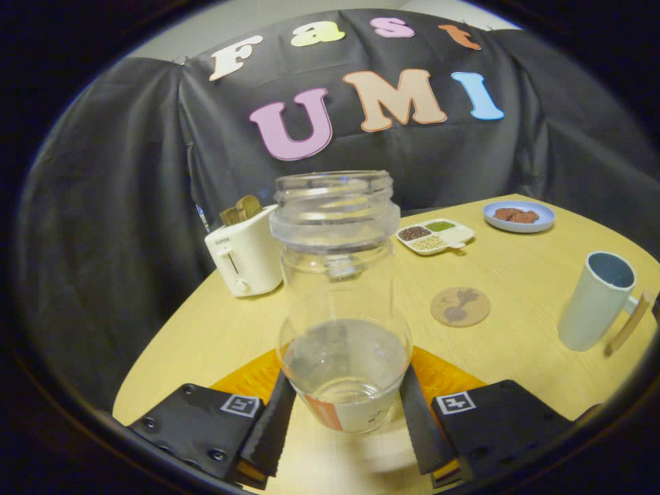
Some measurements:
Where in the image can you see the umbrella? not in the image
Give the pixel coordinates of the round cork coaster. (460, 306)
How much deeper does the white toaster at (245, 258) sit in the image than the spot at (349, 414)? approx. 30.0 centimeters
